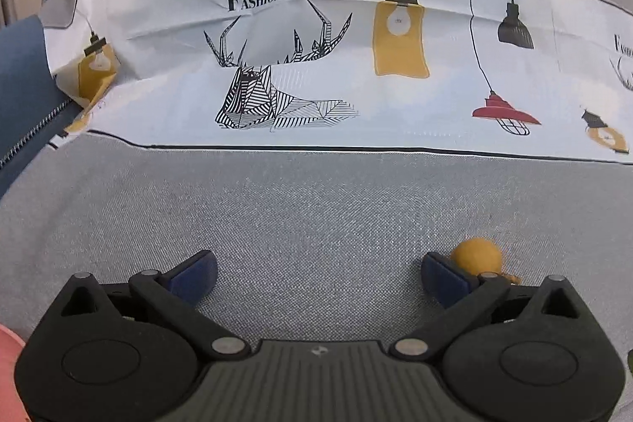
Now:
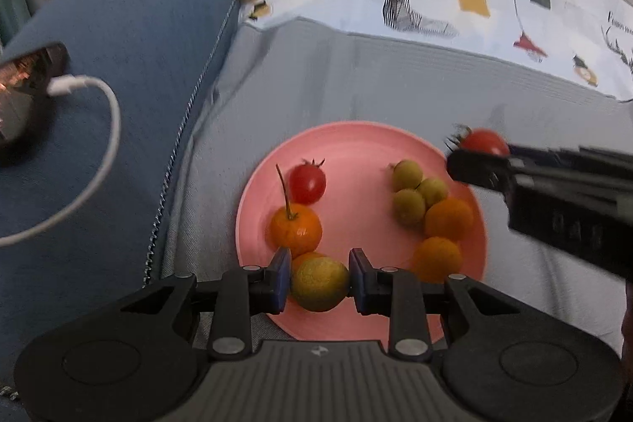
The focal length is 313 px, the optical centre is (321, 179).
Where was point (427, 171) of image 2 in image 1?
out of view
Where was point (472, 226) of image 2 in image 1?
out of view
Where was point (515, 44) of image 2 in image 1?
[477, 114]
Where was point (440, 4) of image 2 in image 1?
[340, 73]
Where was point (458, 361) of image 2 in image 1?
on the gripper
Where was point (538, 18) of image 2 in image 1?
[517, 65]
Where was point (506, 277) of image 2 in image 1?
out of view
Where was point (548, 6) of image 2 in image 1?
[530, 44]
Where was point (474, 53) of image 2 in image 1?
[378, 145]
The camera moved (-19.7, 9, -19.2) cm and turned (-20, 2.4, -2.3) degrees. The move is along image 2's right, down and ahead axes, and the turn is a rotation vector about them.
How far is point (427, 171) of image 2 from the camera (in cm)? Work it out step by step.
Match in image 1: out of view, so can't triangulate
Depth: about 27.2 cm
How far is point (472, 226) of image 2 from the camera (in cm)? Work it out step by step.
Match in image 1: out of view, so can't triangulate
Depth: about 23.9 cm
